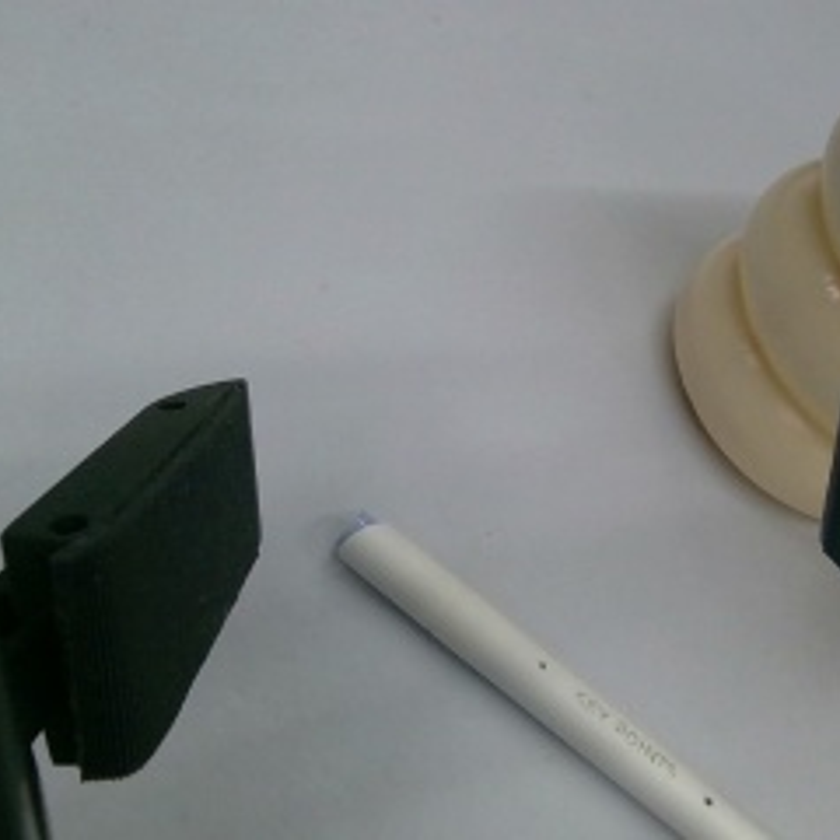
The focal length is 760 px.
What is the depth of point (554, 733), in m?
0.167
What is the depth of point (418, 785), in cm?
15.2
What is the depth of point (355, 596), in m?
0.165
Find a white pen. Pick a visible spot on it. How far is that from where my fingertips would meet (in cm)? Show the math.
Where the fingertips would meet: pixel (562, 463), depth ≈ 11.2 cm
White pen: pixel (540, 677), depth ≈ 16.4 cm
Forward = object depth - fingertip depth = 16.4 - 11.2 = 5.2 cm
Right of the fingertips ≈ 0.0 cm
Down from the fingertips ≈ 4.9 cm
Distance = sqrt(forward^2 + right^2 + down^2) = sqrt(5.2^2 + 0.0^2 + 4.9^2) = 7.1 cm
